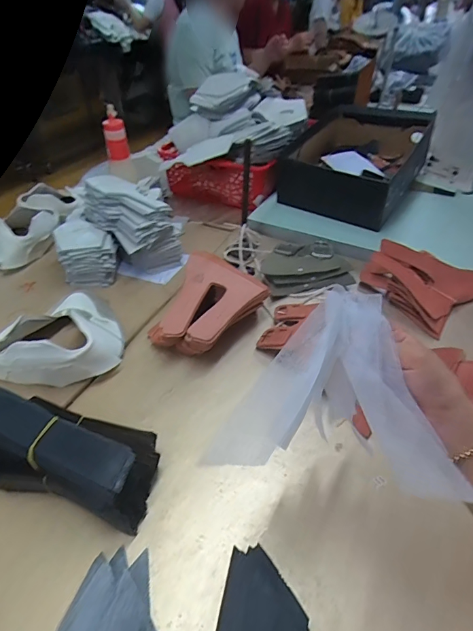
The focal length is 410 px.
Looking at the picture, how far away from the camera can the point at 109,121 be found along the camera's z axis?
0.921 m

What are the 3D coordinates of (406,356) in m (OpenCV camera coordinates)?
(0.139, 0.034, 0.333)

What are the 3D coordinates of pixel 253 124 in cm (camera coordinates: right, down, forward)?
(4.1, -45.0, 95.8)

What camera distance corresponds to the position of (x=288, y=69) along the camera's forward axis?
5.913 ft

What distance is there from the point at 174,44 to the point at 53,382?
4.788ft

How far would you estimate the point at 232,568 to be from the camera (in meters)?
0.345

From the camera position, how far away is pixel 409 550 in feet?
1.364

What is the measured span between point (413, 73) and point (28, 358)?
1630mm

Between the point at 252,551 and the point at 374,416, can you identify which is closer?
the point at 374,416

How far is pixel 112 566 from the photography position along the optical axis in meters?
0.404

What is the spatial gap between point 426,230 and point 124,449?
891 mm

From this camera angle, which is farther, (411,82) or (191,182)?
(411,82)

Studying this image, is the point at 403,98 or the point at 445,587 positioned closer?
the point at 445,587

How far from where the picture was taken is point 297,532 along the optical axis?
1.417 ft

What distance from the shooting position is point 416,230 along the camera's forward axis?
99.3 centimetres

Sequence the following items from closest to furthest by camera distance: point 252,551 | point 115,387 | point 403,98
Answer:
point 252,551, point 115,387, point 403,98

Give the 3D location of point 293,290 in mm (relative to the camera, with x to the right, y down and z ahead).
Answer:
(101, -45, 720)

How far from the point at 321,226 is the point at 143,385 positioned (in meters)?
0.530

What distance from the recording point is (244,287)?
65.6cm

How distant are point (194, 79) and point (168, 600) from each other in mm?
1616

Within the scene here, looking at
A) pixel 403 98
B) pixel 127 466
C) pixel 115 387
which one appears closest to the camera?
pixel 127 466

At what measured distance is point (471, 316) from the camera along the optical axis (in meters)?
0.760

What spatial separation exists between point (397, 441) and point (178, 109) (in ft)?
5.505
